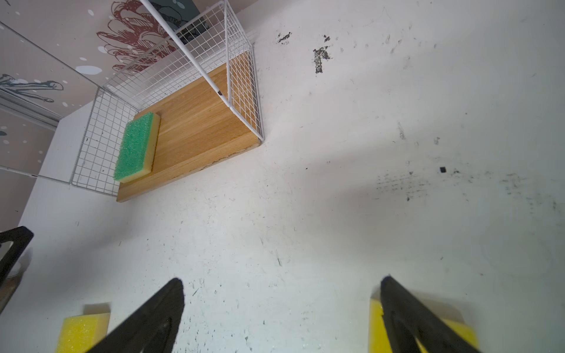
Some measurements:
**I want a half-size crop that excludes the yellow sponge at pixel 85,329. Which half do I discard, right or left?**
Left.

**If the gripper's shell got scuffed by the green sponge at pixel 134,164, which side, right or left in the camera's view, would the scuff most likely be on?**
Left.

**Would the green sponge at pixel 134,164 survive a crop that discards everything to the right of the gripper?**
Yes.

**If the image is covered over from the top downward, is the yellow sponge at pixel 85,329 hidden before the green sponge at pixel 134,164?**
No.

